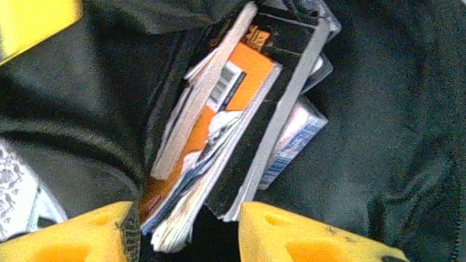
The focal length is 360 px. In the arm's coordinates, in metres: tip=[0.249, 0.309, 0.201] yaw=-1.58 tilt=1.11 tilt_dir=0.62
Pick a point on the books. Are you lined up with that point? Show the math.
Books: at (245, 119)
Going straight down, the gripper lands at: (422, 217)
Error right in the image ≈ -0.073 m
Error up in the image ≈ 0.062 m
Image right, in the arm's axes = (cos(yaw), sin(yaw)) = (cos(-1.58), sin(-1.58)) = (-0.009, -1.000)
Image up, in the arm's axes = (-sin(yaw), cos(yaw)) = (1.000, -0.009)
Move = error right · image right + error up · image up = -0.073 · (-0.009, -1.000) + 0.062 · (1.000, -0.009) = (0.063, 0.072) m
Goal = tip + move = (0.249, 0.309) + (0.063, 0.072) = (0.312, 0.381) m
Distance to move = √(0.063² + 0.072²) = 0.096 m
Lined up (within 0.02 m)? 0.096 ≥ 0.02, so no
